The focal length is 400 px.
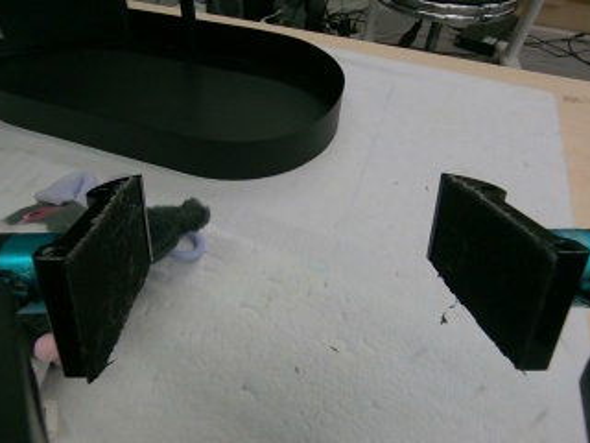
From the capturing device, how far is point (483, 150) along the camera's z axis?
0.937ft

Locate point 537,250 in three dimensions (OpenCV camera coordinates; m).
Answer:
(0.045, 0.005, 0.079)

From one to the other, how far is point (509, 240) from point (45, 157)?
27.0 cm

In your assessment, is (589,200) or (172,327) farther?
(589,200)

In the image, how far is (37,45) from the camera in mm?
246

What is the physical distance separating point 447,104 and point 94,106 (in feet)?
0.896

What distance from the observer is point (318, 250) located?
216mm

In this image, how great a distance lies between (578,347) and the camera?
189mm

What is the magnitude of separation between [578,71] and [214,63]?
189.1cm

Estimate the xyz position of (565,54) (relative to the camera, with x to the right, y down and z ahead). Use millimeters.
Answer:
(1157, -720, 1837)

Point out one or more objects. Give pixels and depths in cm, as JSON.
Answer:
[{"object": "doll", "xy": [65, 198], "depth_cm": 16.4}]

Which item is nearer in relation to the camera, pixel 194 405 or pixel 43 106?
pixel 194 405

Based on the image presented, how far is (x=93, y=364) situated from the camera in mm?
73

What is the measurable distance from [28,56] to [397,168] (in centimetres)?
33.9

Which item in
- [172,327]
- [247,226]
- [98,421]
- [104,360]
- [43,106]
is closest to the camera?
[104,360]

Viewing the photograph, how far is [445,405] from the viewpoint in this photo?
0.547ft

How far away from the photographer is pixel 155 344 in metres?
0.172

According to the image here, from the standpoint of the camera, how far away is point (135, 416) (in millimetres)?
152
